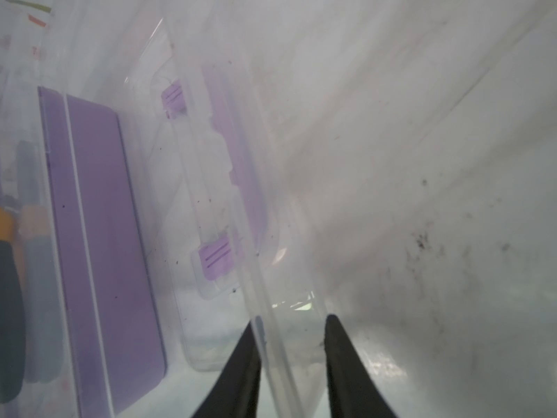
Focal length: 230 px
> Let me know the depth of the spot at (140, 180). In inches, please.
Somewhere near 8.4 inches.
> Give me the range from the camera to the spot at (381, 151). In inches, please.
The spot at (381, 151) sits about 3.8 inches away.
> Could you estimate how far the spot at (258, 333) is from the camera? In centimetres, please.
Depth: 8.4 centimetres.
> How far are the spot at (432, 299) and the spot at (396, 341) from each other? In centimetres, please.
Roughly 2.3 centimetres in a straight line.
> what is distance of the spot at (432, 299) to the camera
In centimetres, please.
8.9 centimetres, roughly.
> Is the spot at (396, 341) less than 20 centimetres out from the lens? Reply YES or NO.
YES
